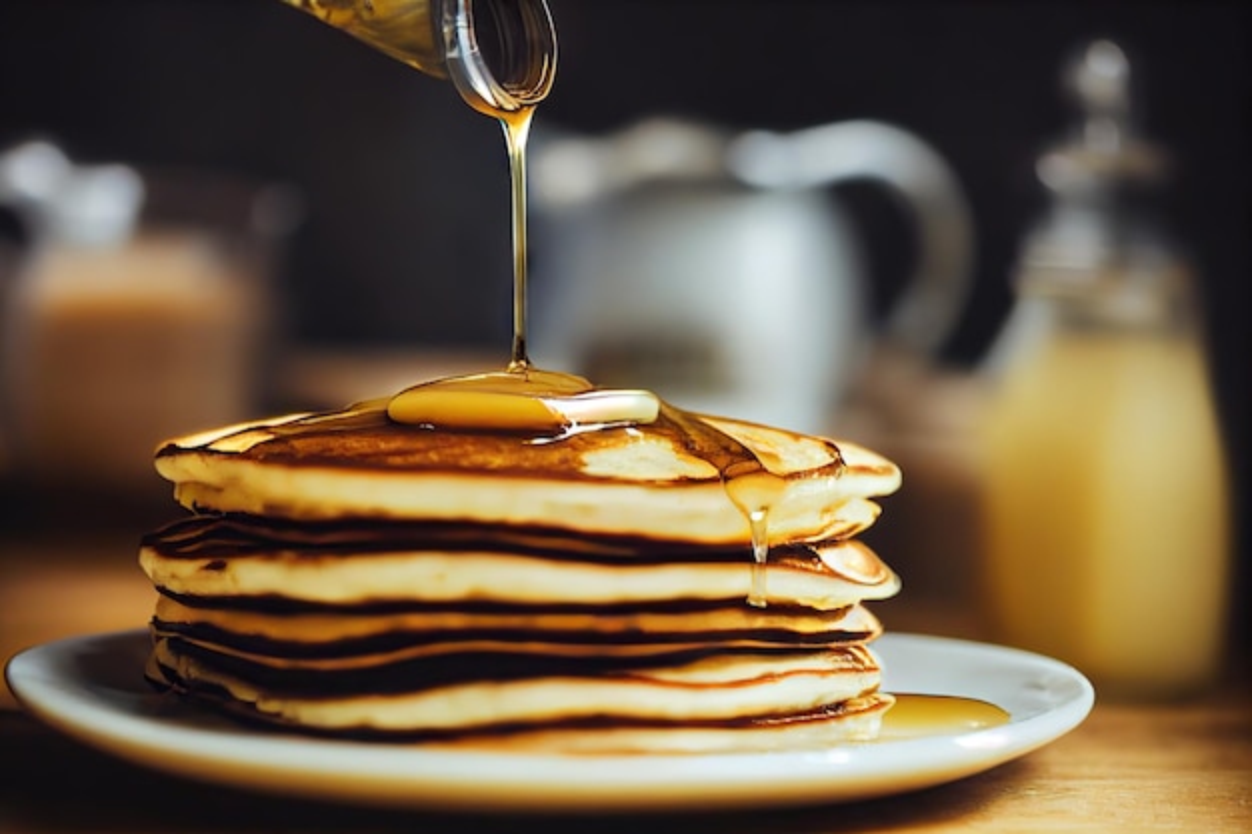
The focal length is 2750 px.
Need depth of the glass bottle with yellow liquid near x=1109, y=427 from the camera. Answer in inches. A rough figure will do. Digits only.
26
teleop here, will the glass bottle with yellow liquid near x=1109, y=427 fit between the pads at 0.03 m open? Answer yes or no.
No
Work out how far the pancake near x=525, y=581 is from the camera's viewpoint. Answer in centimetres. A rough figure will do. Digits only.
46
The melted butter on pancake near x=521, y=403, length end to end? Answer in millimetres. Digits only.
49
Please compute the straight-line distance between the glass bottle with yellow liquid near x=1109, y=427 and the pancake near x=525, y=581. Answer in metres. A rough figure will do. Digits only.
0.24
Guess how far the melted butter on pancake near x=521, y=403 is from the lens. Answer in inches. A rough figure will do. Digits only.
19
